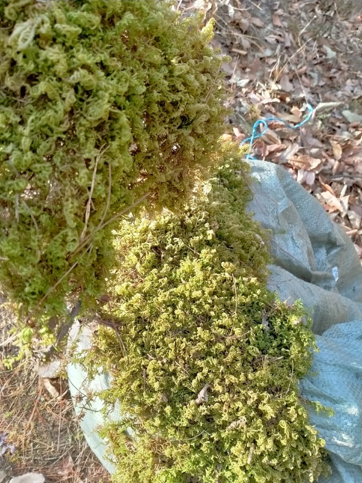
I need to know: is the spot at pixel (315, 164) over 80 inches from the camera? no
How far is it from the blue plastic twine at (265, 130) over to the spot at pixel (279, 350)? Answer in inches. 22.9
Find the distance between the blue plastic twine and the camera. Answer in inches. 41.8
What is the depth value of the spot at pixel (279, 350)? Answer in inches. 23.9
